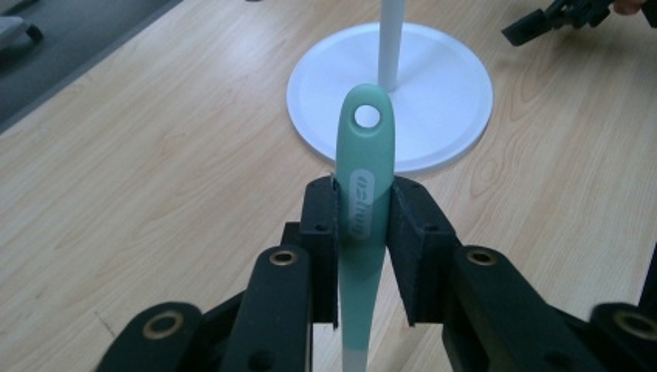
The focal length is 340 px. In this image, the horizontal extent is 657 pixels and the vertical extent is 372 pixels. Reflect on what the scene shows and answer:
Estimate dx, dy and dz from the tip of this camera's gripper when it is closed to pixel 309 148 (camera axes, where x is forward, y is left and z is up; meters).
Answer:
(0.219, 0.029, 0.045)

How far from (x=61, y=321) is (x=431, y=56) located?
0.424 metres

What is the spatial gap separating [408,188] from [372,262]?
30mm

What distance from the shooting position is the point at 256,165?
1.082 feet

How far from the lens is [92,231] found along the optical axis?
30.8 centimetres

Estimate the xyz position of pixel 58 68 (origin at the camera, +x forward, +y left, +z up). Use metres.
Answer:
(1.376, 1.117, 0.484)

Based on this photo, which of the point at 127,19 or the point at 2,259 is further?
the point at 127,19

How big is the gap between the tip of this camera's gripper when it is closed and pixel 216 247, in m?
0.212

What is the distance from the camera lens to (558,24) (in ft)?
1.039

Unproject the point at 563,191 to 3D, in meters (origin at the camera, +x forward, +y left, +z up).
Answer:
(0.286, -0.201, -0.004)

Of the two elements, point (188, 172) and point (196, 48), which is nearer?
point (188, 172)

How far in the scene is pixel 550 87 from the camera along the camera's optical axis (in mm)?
340

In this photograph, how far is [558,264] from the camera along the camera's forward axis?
258mm

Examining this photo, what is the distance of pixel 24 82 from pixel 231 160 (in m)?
1.575

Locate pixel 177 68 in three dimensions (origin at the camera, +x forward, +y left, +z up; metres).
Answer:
(0.407, 0.184, 0.143)

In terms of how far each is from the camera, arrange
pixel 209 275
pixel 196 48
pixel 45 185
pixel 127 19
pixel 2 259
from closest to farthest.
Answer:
pixel 209 275 → pixel 2 259 → pixel 45 185 → pixel 196 48 → pixel 127 19

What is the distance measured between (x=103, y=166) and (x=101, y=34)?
4.922 feet

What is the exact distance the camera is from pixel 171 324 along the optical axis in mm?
57

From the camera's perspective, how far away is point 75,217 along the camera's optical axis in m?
0.317

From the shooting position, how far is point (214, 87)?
0.386 metres

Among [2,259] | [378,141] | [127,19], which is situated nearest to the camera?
[378,141]

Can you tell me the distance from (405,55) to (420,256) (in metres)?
0.341

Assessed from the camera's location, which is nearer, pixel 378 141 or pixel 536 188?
pixel 378 141

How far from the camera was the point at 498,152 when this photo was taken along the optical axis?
31.0 cm

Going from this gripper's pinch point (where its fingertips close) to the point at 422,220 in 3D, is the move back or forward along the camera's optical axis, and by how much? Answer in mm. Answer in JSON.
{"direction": "back", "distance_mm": 34}

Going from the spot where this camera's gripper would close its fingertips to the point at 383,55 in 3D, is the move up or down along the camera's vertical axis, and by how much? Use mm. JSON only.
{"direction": "up", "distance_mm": 130}

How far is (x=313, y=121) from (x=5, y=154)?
33.8 centimetres
